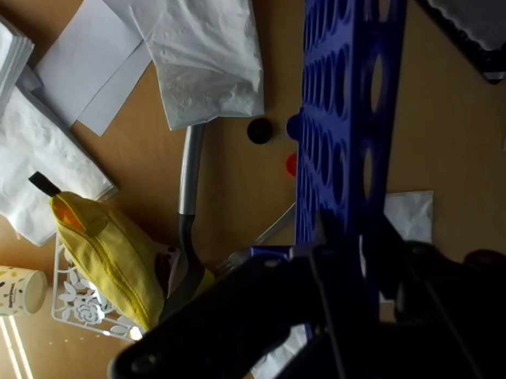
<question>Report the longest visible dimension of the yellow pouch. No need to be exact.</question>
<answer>18 centimetres</answer>
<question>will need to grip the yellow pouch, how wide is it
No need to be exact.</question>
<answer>9 centimetres</answer>
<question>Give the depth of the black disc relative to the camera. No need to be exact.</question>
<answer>47 centimetres</answer>
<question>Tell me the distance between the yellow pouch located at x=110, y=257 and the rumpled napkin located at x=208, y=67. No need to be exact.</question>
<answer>26 centimetres</answer>
